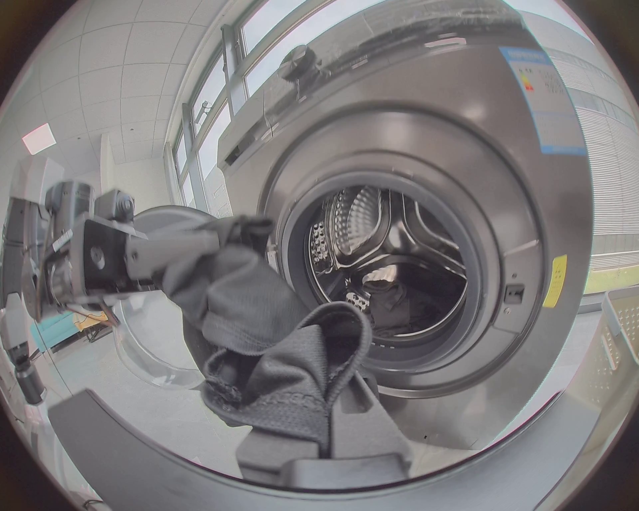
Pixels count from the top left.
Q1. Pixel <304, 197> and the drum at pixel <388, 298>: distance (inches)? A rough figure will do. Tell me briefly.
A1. Pixel <304, 197> and the drum at pixel <388, 298> sit about 10in from each other.

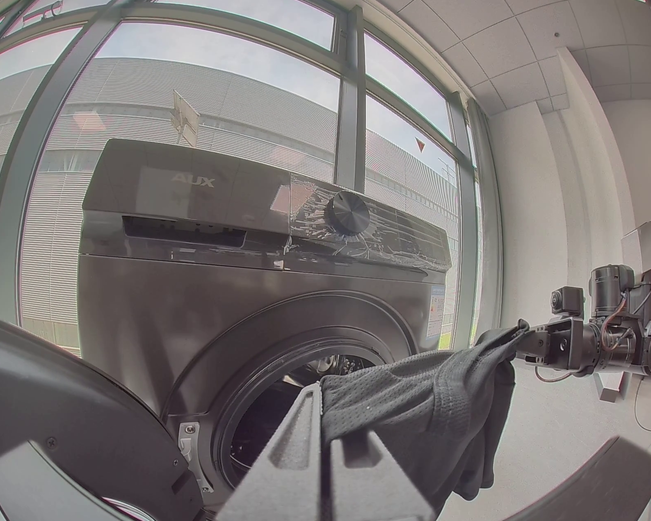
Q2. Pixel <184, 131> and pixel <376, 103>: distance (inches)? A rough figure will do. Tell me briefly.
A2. Pixel <184, 131> and pixel <376, 103> sit about 44in from each other.

